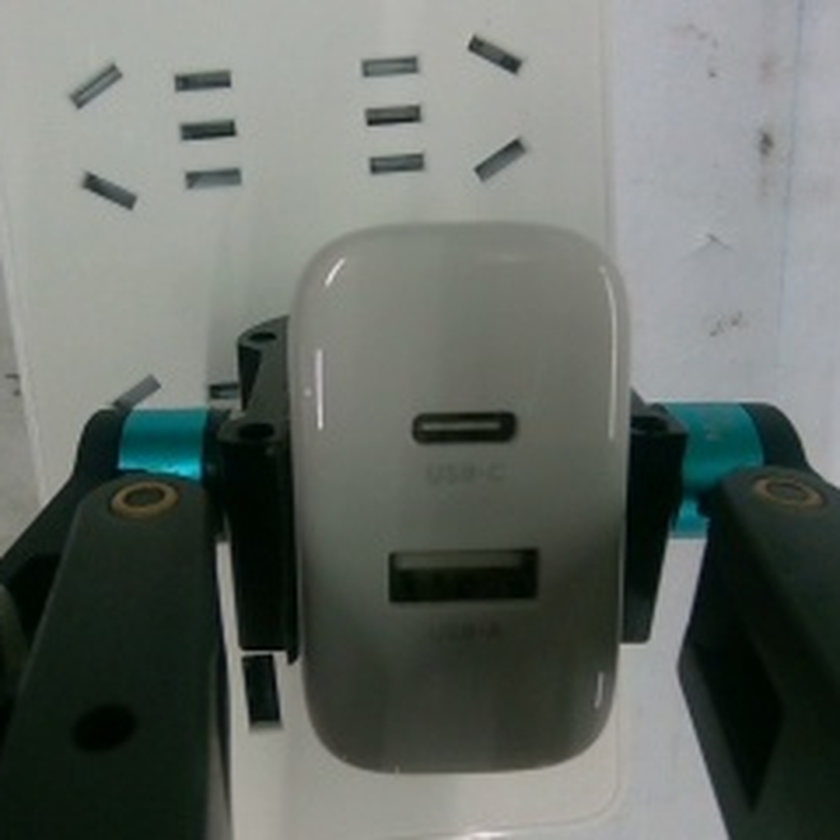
How long is the white charger, measured along its longest visible side? Report lengths in cm. Round it.
about 4 cm
Please tell me the depth of the white charger as seen from the camera. Report lengths in cm. Round it.
about 6 cm
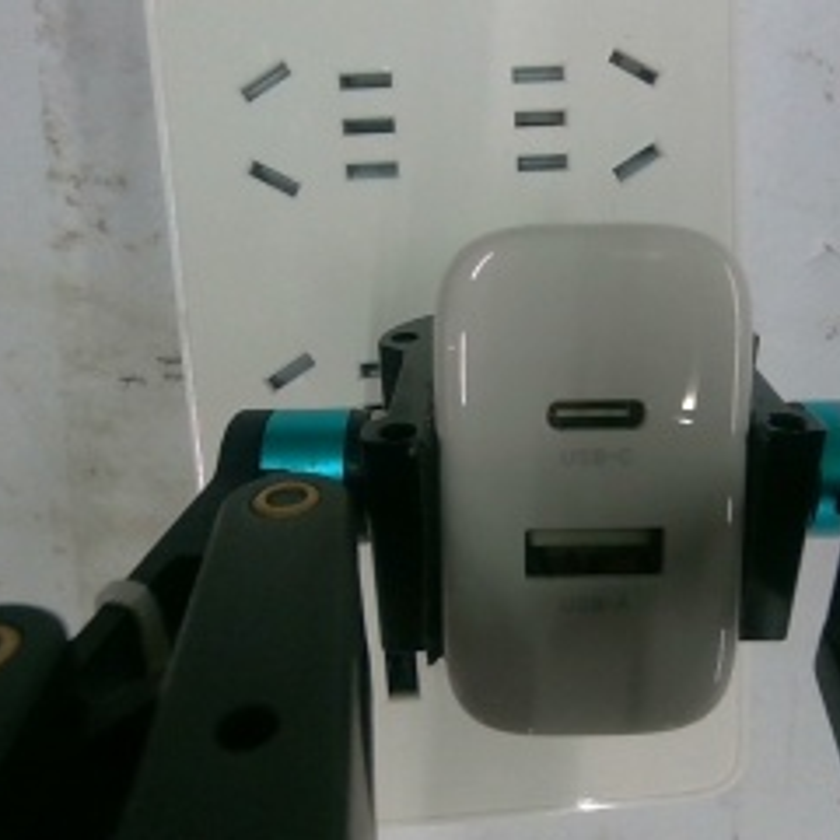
Please tell me the depth of the white charger as seen from the camera. Report lengths in cm. Round it.
about 6 cm
